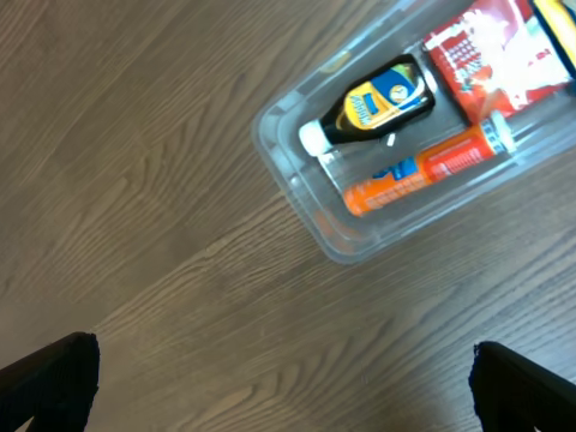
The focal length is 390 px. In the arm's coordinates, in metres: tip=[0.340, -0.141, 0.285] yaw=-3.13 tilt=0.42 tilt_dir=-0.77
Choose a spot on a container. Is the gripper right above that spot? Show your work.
Container: at (565, 119)
Where the gripper would land: (370, 213)
Offset right in the picture ≈ 0.147 m
Offset up in the picture ≈ 0.077 m
Picture right, in the arm's axes = (cos(yaw), sin(yaw)) = (cos(-3.13), sin(-3.13)) = (-1.000, -0.012)
Picture up, in the arm's axes = (-sin(yaw), cos(yaw)) = (0.012, -1.000)
Move = offset right × picture right + offset up × picture up = 0.147 × (-1.000, -0.012) + 0.077 × (0.012, -1.000) = (-0.146, -0.079) m
New position = tip + move = (0.340, -0.141) + (-0.146, -0.079) = (0.194, -0.220) m
Length of the move = √((-0.146)² + (-0.079)²) = 0.166 m
Lined up (within 0.02 m)? 0.166 ≥ 0.02, so no
